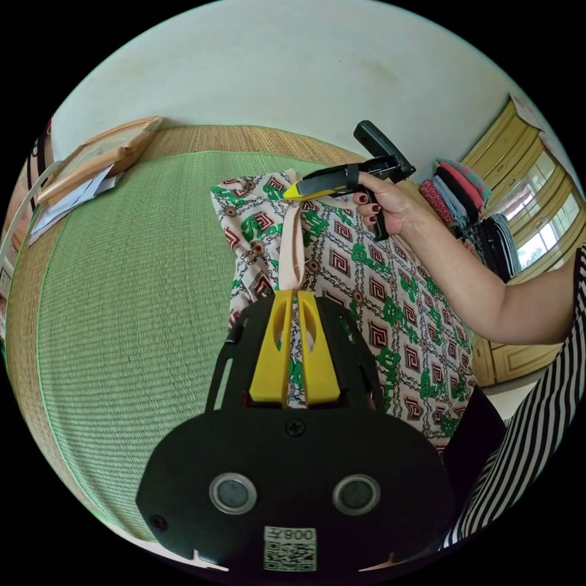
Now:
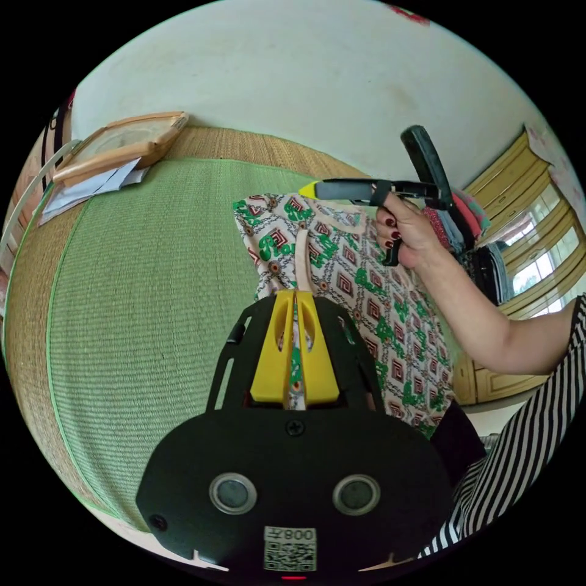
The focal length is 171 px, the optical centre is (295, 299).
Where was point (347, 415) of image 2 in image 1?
on the gripper
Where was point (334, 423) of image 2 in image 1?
on the gripper
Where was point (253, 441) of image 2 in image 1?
on the gripper
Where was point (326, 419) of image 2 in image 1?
on the gripper
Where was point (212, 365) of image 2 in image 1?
[180, 367]
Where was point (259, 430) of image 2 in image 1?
on the gripper
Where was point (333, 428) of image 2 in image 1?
on the gripper
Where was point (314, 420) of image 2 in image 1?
on the gripper
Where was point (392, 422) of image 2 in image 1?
on the gripper
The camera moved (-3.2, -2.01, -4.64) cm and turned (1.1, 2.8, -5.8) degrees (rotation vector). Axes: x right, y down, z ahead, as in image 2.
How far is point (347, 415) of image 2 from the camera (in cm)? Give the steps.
In image 1: it moves with the camera, so can't triangulate
Depth by eye ≈ 5.0 cm
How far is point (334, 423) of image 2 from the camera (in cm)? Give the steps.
In image 1: it moves with the camera, so can't triangulate
Depth by eye ≈ 4.8 cm
